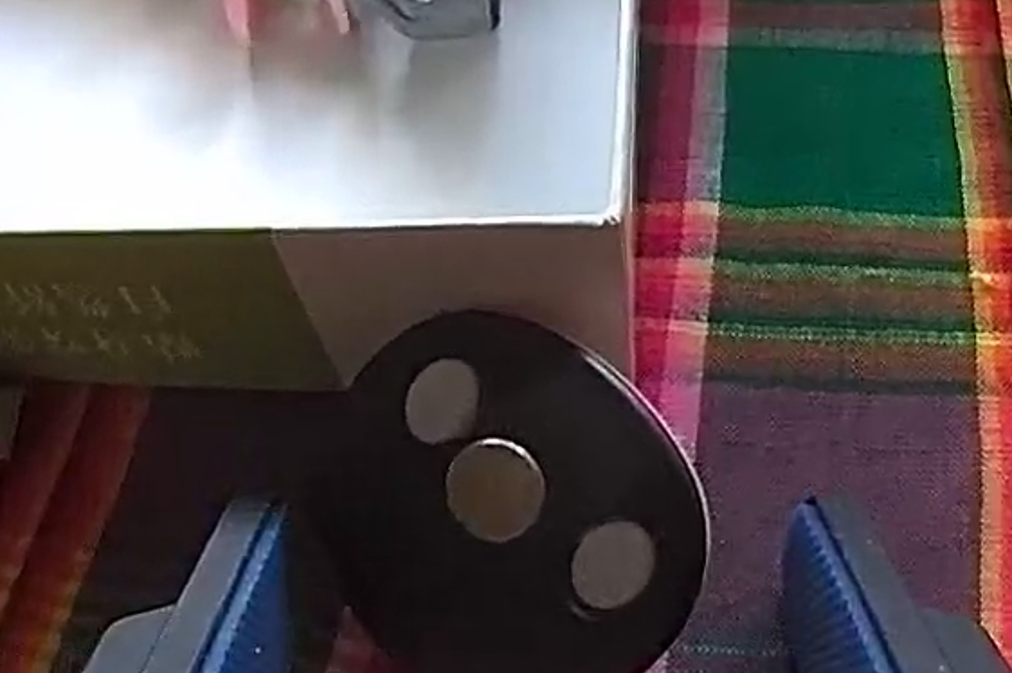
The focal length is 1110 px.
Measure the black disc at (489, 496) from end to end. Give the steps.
Physical size ≈ 4.5 cm
Endpoints: (373, 361), (640, 672)
Size in pixels = √((640 - 373)² + (672 - 361)²) = 410 px
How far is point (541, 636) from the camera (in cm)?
11.1
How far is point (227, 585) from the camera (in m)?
0.10
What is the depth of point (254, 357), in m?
0.14
